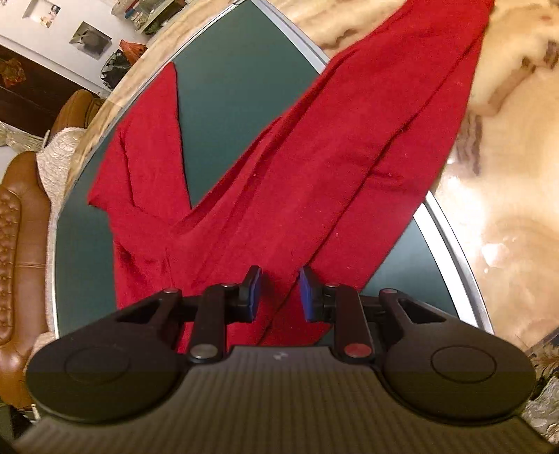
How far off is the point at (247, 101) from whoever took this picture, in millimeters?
Estimated at 232 millimeters.
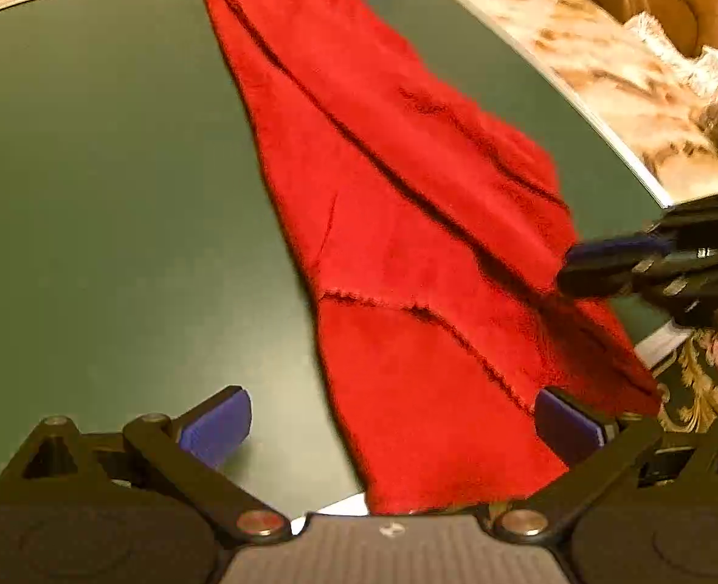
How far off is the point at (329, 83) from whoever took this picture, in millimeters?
Estimated at 309 millimeters.
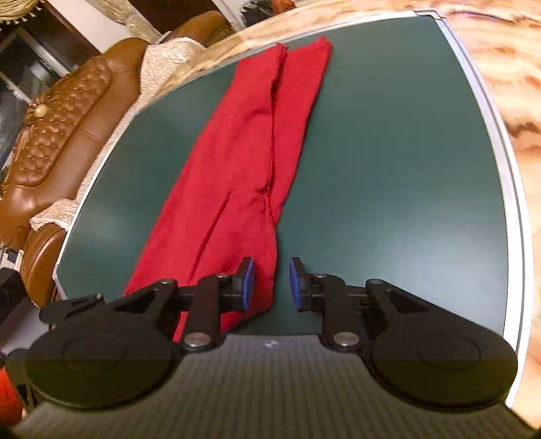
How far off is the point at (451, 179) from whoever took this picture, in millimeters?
Estimated at 141 millimeters.
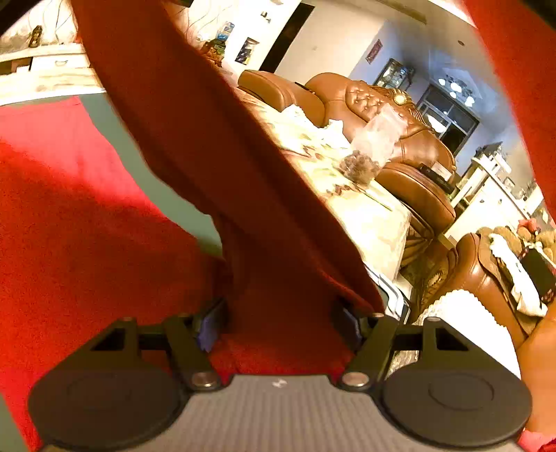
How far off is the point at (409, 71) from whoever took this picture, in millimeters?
Estimated at 3927 millimeters.
